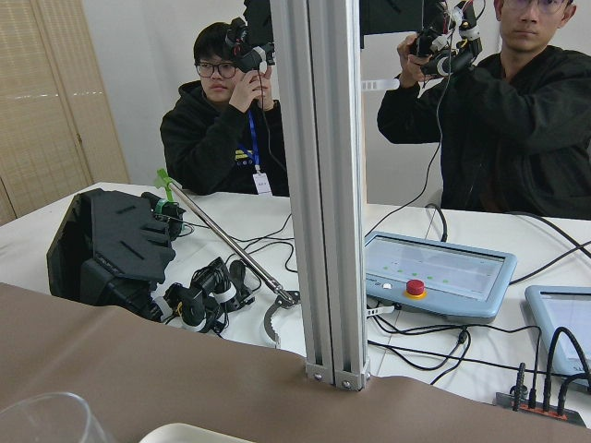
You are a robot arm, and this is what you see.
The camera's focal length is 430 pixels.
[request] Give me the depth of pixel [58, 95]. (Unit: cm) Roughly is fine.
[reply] 204
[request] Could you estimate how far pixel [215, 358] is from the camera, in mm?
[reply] 526
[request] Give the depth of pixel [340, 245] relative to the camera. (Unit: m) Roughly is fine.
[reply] 0.40
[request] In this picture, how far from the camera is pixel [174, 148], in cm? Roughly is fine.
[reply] 138
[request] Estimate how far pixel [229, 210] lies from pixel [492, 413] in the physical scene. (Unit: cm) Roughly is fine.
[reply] 91
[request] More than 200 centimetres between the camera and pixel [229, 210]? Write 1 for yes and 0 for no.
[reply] 0
